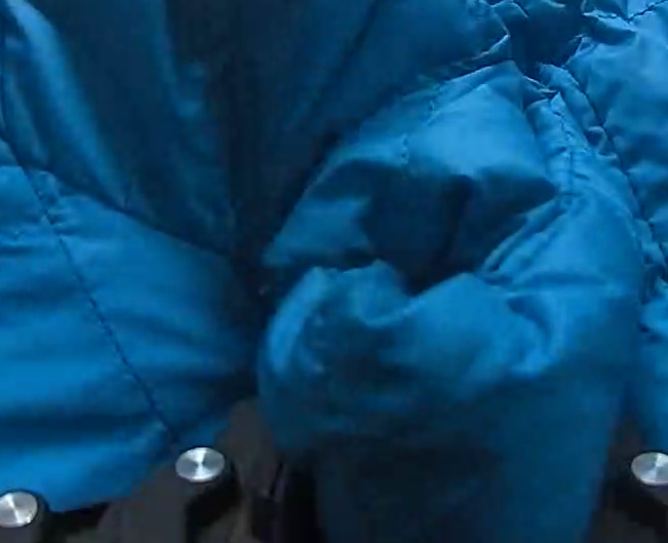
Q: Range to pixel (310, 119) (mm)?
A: 108 millimeters or so.
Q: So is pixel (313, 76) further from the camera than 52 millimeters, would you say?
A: Yep
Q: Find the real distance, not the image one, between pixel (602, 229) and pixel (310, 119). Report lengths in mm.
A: That's roughly 53 millimeters.
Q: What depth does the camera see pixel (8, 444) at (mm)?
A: It's roughly 105 millimeters from the lens.
